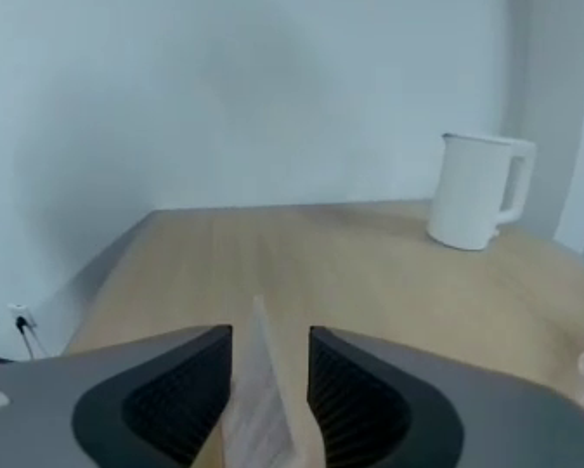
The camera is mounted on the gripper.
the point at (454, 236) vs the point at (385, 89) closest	the point at (454, 236)
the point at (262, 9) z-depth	464 millimeters
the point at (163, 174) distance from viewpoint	578 millimeters
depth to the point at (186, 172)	590 millimeters
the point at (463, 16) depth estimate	557 millimeters
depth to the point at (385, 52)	568 millimeters
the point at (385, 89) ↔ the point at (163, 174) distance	612 millimeters
